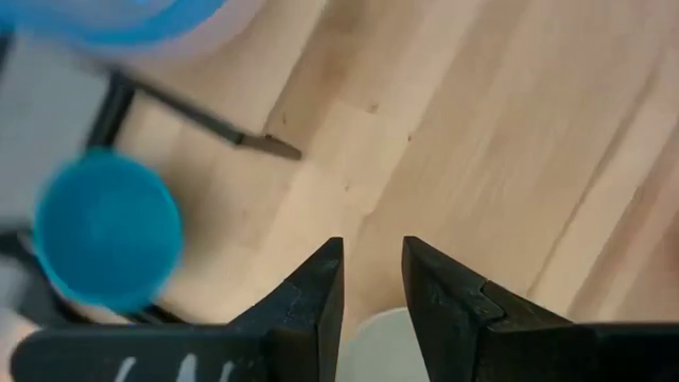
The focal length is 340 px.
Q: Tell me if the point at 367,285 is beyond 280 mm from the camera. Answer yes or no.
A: Yes
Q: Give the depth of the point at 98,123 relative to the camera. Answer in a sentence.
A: Its depth is about 381 mm.
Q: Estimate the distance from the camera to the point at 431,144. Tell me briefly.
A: Roughly 371 mm.
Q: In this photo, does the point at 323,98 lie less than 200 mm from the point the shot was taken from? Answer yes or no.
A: No
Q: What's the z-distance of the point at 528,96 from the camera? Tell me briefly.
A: 362 mm from the camera.
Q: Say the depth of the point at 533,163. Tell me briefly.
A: About 365 mm.
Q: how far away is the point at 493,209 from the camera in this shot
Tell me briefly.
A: Approximately 370 mm.
